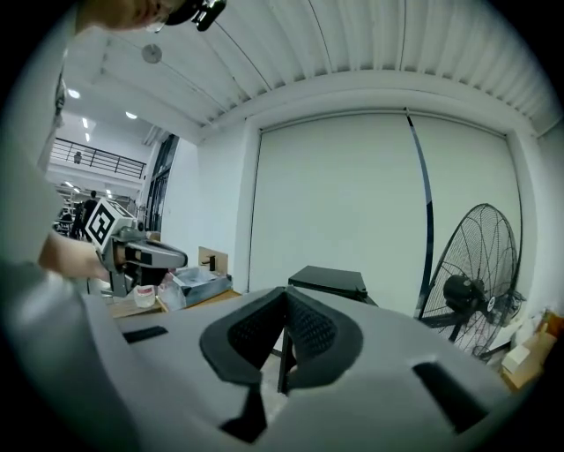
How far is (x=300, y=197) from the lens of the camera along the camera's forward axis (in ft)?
4.296

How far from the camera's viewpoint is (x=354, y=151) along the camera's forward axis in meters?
1.108

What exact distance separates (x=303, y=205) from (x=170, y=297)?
5.270 ft

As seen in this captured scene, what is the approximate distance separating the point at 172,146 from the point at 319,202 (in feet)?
19.370

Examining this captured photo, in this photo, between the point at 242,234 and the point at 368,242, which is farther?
the point at 242,234

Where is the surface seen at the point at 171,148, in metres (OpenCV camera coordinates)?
(-4.261, -2.832, 3.829)

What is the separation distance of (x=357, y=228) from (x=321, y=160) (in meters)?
0.750

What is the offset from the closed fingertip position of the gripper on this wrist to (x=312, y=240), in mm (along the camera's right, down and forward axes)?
(288, 116, 1119)

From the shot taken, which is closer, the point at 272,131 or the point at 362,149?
the point at 362,149

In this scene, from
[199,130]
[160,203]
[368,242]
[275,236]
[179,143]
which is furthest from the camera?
[160,203]

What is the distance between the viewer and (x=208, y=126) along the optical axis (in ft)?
5.829

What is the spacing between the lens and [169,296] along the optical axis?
3.167ft

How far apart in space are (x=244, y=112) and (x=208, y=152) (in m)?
0.836

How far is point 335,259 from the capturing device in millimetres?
1120

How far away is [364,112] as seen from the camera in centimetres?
104.8

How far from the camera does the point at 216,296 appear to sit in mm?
1064

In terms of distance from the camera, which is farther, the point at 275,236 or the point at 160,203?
the point at 160,203

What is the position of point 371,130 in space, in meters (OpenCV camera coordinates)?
(0.900, -0.934, 1.037)

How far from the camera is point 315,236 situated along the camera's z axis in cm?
121.8

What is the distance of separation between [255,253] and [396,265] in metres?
1.403

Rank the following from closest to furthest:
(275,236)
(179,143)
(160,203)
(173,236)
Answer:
1. (275,236)
2. (173,236)
3. (179,143)
4. (160,203)

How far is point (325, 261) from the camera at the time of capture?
115.2 cm

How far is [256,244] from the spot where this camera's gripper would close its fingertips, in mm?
1434

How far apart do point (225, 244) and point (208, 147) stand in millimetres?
1604

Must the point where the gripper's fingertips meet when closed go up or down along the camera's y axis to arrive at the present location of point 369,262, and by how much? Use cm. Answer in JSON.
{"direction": "down", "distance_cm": 28.7}

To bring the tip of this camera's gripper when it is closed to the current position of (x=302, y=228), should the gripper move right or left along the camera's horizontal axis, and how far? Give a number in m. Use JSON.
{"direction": "right", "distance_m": 0.203}

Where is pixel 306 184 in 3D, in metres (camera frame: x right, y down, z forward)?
(0.239, -0.387, 1.297)
